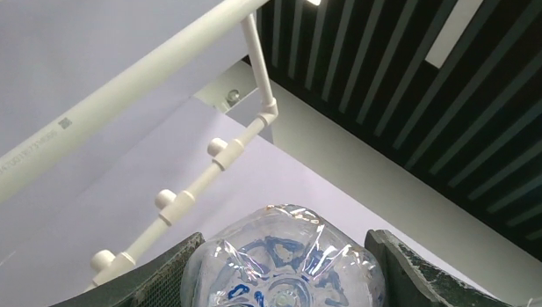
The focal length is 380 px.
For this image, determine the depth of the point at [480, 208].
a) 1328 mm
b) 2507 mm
b) 2507 mm
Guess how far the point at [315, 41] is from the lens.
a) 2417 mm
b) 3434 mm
a) 2417 mm
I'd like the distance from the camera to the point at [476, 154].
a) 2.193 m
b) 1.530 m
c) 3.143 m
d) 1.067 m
a) 2.193 m
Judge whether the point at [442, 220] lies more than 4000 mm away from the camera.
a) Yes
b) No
b) No
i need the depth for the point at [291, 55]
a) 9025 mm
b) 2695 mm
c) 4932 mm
b) 2695 mm
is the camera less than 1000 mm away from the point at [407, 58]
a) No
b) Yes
a) No
